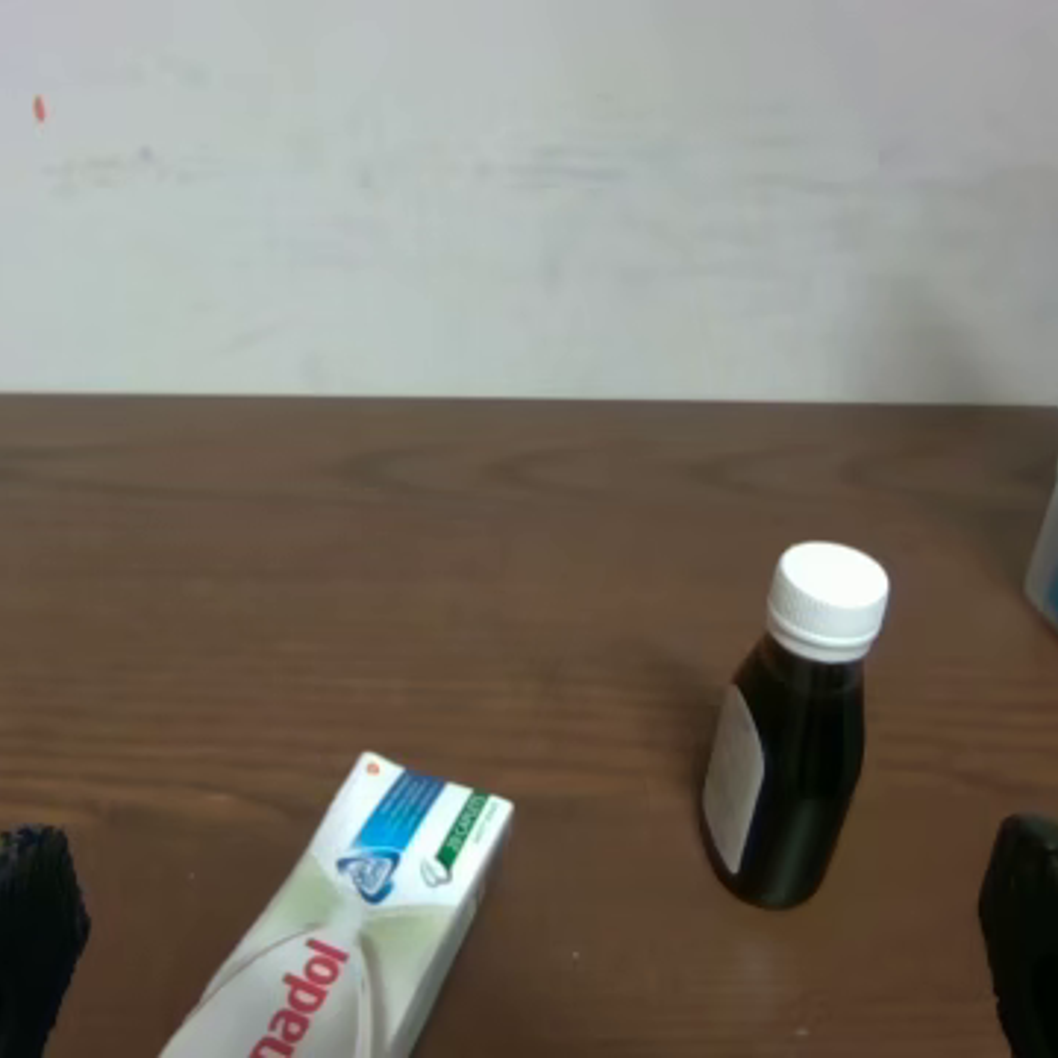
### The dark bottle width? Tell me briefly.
To fit around the dark bottle, the fingers should spread 1.6 inches.

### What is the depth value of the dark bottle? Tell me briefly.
Relative to the camera, the dark bottle sits at a depth of 10.4 inches.

